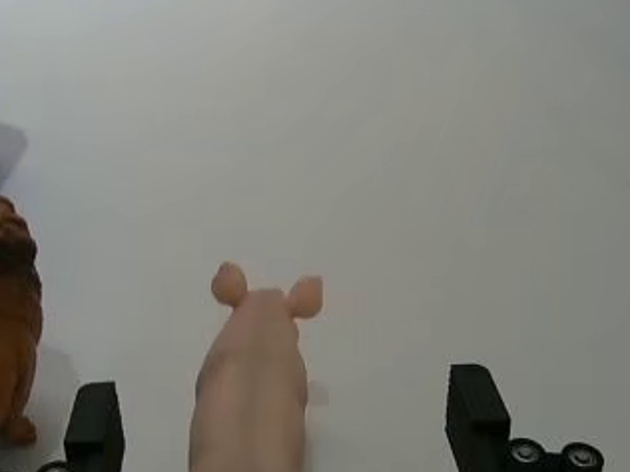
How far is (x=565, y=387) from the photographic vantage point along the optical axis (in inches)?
10.43

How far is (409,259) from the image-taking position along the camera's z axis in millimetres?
301

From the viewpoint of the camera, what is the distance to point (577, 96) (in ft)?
1.324

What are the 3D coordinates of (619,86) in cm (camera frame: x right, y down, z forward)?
(15.7, -7.8, 41.5)

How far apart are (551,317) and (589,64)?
0.198m

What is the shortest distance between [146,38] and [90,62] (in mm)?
37

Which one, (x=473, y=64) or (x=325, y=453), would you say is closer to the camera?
(x=325, y=453)

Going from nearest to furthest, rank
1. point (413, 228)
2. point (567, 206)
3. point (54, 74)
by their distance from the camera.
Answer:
point (413, 228) → point (567, 206) → point (54, 74)

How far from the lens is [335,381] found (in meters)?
0.255

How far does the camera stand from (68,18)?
0.405 m

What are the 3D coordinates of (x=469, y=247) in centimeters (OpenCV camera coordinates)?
(5.9, 0.4, 31.0)

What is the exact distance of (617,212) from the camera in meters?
0.338

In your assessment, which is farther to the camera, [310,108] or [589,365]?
[310,108]

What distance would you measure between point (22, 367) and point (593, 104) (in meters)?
0.310

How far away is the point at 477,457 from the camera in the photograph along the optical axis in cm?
16.1

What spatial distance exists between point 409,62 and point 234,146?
0.395 ft

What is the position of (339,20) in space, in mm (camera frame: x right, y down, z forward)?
(14, -120, 434)

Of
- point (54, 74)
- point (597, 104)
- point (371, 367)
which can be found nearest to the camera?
point (371, 367)

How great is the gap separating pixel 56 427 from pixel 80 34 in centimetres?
23.6

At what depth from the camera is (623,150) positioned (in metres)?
0.371

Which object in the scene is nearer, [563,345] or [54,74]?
[563,345]

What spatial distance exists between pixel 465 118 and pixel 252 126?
10.3 cm

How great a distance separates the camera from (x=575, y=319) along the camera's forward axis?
0.289 meters
